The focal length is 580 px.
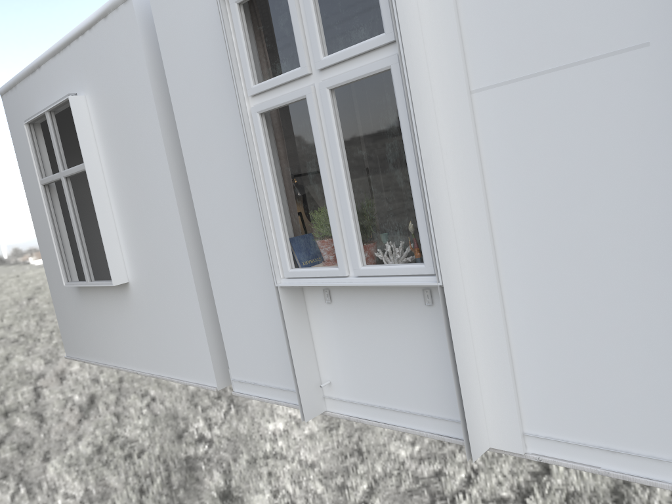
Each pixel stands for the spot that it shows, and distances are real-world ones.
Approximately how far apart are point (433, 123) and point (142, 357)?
139 inches

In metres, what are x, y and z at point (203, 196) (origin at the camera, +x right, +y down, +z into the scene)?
(-0.86, -0.35, 3.77)

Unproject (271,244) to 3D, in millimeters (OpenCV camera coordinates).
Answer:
(-350, -30, 3148)

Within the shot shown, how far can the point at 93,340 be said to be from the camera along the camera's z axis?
556 centimetres

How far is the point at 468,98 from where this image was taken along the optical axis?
232 cm

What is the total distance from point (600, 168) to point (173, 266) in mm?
3058

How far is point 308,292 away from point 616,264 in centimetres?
166

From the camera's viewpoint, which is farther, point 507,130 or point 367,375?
point 367,375

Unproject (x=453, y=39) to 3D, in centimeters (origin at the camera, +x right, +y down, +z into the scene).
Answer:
(46, -83, 230)

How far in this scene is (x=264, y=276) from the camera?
3511 mm

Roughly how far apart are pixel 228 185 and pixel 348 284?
1194mm

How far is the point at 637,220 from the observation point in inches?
79.0

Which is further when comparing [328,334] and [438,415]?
[328,334]

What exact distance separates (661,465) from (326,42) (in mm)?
2183

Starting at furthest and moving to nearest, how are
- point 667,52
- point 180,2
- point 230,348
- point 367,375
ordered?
1. point 230,348
2. point 180,2
3. point 367,375
4. point 667,52

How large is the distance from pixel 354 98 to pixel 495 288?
1034mm

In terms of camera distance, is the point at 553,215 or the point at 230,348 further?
the point at 230,348

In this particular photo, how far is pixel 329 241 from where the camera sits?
2900 millimetres

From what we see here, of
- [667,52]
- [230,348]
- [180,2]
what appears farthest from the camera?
[230,348]

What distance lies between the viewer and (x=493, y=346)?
8.14ft

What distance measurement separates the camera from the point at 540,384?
2.40 m

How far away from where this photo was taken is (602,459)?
2.28m

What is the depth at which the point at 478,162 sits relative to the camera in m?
2.35
